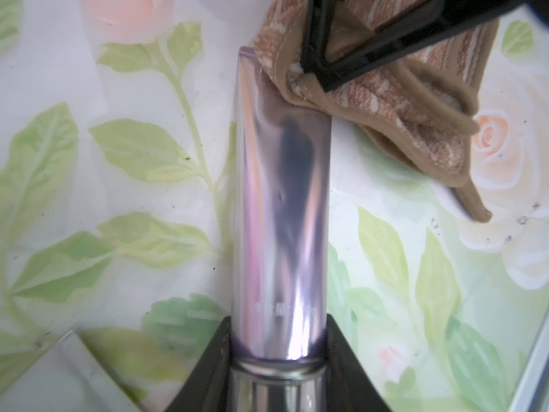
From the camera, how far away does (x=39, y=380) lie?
8.9 centimetres

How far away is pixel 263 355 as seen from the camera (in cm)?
7.4

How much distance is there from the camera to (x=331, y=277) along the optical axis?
11.1 cm

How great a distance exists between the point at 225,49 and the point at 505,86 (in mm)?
179

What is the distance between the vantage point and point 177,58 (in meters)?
0.116

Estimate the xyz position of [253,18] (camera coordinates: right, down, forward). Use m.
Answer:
(-0.011, -0.096, 0.125)

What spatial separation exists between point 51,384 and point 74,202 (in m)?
0.065

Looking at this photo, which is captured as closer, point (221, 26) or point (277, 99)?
point (277, 99)

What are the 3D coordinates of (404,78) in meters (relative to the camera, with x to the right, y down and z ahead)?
(0.058, -0.053, 0.099)

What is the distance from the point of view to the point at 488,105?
0.140m

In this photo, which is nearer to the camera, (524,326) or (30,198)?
(30,198)

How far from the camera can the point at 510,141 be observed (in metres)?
0.138

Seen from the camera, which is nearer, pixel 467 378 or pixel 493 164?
pixel 467 378

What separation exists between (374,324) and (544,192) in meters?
0.135

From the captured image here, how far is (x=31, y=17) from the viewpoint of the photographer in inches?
4.31

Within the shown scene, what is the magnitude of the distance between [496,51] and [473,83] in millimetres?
75

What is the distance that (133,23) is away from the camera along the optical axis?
0.379ft
